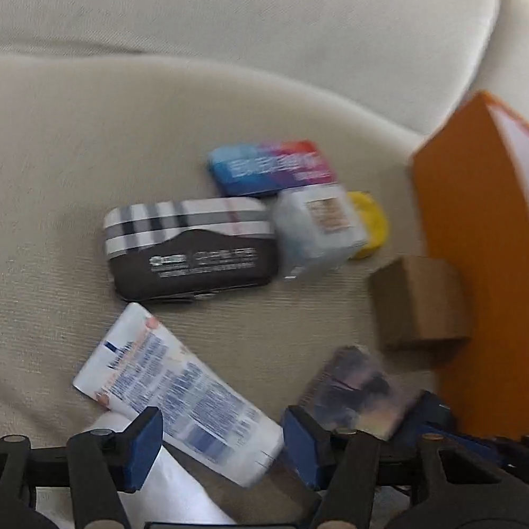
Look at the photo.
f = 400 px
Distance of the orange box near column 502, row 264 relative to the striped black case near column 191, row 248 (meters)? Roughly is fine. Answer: 0.21 meters
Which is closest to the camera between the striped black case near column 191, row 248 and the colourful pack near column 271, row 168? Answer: the striped black case
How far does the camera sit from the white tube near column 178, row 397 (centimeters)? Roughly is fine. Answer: 21 centimeters
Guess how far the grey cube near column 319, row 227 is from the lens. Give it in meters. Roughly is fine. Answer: 0.22 meters
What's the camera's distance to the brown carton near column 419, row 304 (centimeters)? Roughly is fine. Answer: 23 centimeters
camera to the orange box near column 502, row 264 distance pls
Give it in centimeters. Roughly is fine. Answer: 22 centimeters
